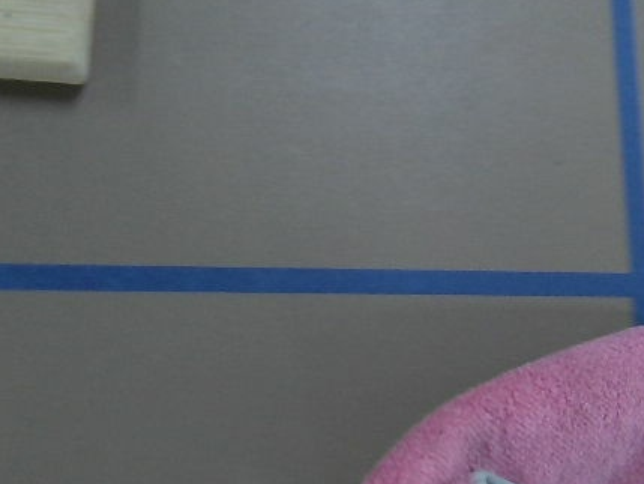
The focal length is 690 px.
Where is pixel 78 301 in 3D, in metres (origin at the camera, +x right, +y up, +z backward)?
(-0.092, -0.023, -0.267)

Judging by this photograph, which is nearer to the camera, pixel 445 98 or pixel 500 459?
pixel 500 459

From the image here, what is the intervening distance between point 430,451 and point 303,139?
0.14m

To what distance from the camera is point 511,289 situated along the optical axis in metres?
0.28

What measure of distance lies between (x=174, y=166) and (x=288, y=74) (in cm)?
6.0

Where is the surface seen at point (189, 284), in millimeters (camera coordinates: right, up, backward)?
(-51, -17, -271)

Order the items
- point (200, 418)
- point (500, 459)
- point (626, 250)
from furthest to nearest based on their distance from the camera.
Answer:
point (626, 250), point (200, 418), point (500, 459)

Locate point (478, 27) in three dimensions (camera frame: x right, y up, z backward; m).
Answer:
(0.067, 0.092, -0.301)

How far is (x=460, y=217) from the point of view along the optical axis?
284mm

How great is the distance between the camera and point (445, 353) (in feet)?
0.89

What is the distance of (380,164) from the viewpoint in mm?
286

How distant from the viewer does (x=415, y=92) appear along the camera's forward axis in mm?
293

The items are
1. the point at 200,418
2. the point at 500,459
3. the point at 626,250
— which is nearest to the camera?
the point at 500,459

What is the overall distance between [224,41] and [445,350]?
0.508 feet

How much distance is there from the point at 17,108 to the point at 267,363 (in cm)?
14.0

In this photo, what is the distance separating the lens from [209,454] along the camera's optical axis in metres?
0.26

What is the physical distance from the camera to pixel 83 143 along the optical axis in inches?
11.00

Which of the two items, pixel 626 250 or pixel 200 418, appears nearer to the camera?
pixel 200 418

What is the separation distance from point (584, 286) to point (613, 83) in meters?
0.09

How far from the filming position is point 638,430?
225mm

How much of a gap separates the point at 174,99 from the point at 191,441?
135 millimetres

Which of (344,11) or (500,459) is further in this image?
(344,11)

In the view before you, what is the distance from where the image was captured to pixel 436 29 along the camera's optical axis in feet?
0.98
